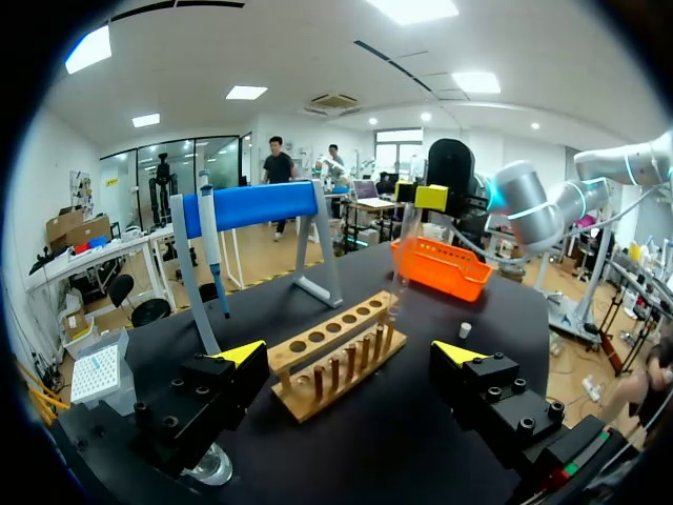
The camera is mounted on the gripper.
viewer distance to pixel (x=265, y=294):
21 in
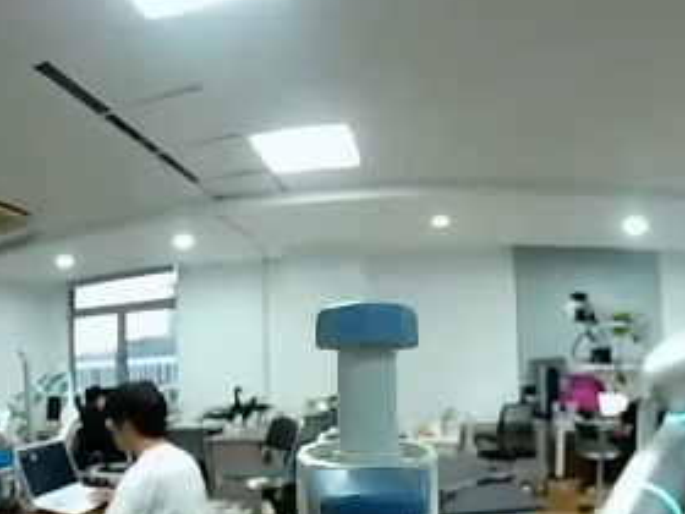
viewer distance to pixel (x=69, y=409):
113 in
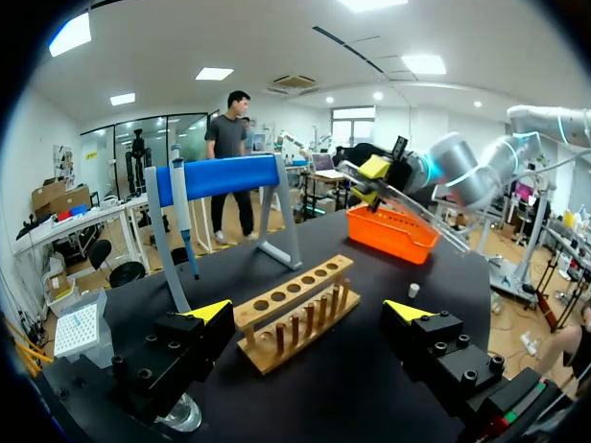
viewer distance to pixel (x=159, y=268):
69 in
